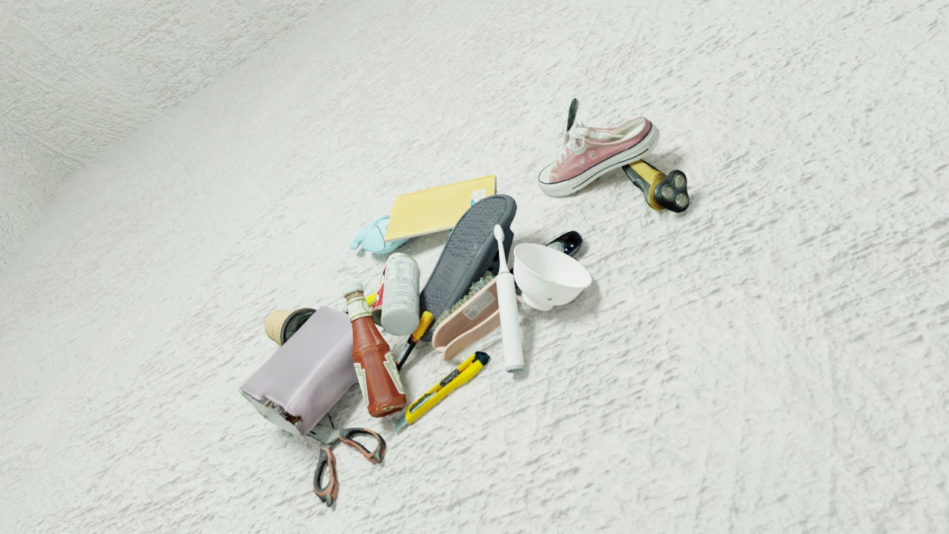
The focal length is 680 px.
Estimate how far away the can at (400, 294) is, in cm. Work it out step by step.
Edges: (403, 253), (399, 336)
Physical size across the line of sight ~ 13.3 cm
Size in pixels = sqrt((403 - 399)**2 + (336 - 253)**2) = 83 px
Depth = focal length * physical size / size in pixels = 680 * 13.3 / 83 = 109.0 cm
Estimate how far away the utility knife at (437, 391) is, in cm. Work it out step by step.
Edges: (395, 427), (487, 354)
Physical size across the line of sight ~ 17.0 cm
Size in pixels = sqrt((487 - 395)**2 + (427 - 354)**2) = 117 px
Depth = focal length * physical size / size in pixels = 680 * 17.0 / 117 = 98.8 cm
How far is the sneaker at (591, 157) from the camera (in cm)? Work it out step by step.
Edges: (539, 185), (655, 126)
Physical size across the line of sight ~ 21.1 cm
Size in pixels = sqrt((655 - 539)**2 + (185 - 126)**2) = 130 px
Depth = focal length * physical size / size in pixels = 680 * 21.1 / 130 = 110.4 cm
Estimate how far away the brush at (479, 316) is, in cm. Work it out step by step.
Edges: (434, 349), (514, 283)
Physical size across the line of sight ~ 15.4 cm
Size in pixels = sqrt((514 - 434)**2 + (349 - 283)**2) = 104 px
Depth = focal length * physical size / size in pixels = 680 * 15.4 / 104 = 100.7 cm
